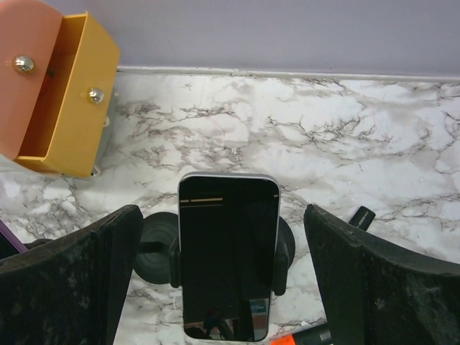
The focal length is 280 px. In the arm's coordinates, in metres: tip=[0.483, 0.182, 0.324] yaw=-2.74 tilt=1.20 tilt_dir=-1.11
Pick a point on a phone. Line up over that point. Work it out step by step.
Phone: at (228, 255)
Spot straight below the gripper: (236, 225)
Gap right in the picture ≈ -0.010 m
Gap up in the picture ≈ -0.019 m
Picture right, in the arm's axes = (cos(yaw), sin(yaw)) = (cos(-2.74), sin(-2.74)) = (-0.920, -0.391)
Picture up, in the arm's axes = (-sin(yaw), cos(yaw)) = (0.391, -0.920)
Move = gap right × picture right + gap up × picture up = -0.010 × (-0.920, -0.391) + (-0.019) × (0.391, -0.920) = (0.002, 0.021) m
New position = tip + move = (0.483, 0.182) + (0.002, 0.021) = (0.485, 0.203) m
Distance to move = √(0.002² + 0.021²) = 0.021 m
Lined up to begin with (within 0.02 m)? 0.021 ≥ 0.02, so no
